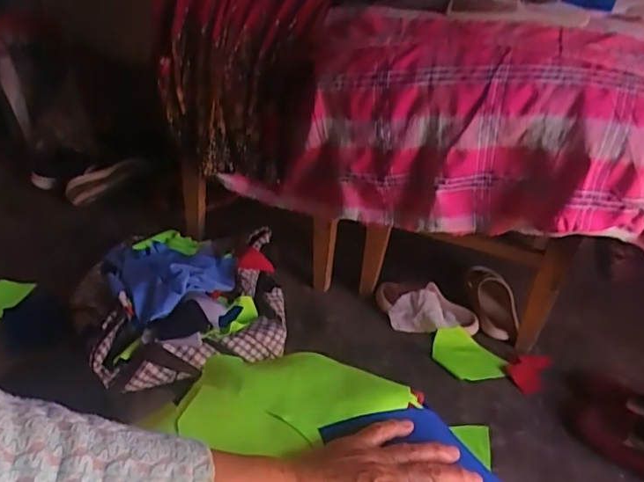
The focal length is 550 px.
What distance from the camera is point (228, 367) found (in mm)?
522

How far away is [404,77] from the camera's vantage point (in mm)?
845

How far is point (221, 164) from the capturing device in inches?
44.27

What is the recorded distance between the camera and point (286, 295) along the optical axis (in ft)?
3.831

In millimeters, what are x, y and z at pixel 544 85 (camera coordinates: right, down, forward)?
(301, -212, 772)

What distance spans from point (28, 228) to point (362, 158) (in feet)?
3.467

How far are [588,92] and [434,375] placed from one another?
0.572m

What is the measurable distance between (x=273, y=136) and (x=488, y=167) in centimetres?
41.6

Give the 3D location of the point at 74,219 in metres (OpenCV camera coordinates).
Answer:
(-0.675, -0.059, 1.447)

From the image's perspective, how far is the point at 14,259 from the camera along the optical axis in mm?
1431

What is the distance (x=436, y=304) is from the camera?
3.875 ft

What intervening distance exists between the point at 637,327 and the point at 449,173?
0.679 m

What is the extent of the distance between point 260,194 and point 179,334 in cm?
32.8

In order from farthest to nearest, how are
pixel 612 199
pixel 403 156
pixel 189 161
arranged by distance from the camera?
pixel 189 161 > pixel 403 156 > pixel 612 199

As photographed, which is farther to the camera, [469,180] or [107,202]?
[107,202]

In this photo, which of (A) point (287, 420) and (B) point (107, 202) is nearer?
(A) point (287, 420)

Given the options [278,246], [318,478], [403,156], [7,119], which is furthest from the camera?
[7,119]

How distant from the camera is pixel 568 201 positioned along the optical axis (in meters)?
0.793

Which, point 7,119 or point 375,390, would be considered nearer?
point 375,390

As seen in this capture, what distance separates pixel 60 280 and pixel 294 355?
1033mm

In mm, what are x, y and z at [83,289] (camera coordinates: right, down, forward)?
(-516, 106, 1147)

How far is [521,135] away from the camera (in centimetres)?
81.1

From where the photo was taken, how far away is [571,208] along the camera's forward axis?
2.630 ft
